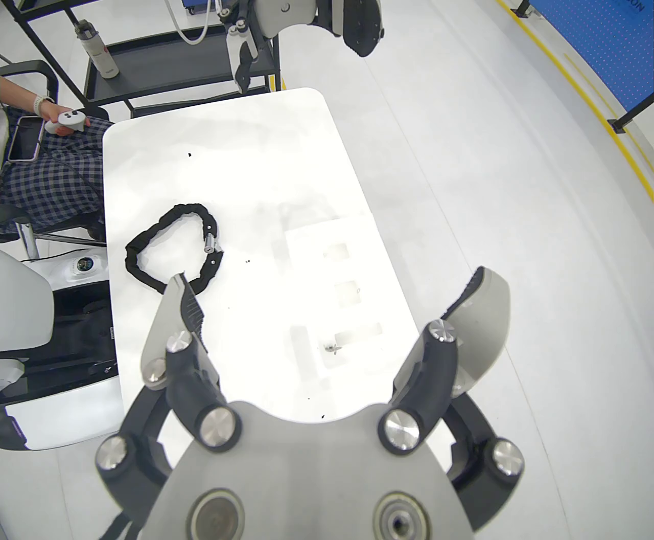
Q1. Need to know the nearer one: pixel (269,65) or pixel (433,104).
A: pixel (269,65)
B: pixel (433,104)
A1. A

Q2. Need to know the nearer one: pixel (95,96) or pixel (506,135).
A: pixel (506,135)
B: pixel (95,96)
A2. B

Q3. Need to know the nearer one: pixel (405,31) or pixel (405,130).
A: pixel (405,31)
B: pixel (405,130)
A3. B

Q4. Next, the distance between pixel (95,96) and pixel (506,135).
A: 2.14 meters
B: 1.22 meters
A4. A

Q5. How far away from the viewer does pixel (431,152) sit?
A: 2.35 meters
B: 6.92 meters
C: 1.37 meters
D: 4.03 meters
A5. C

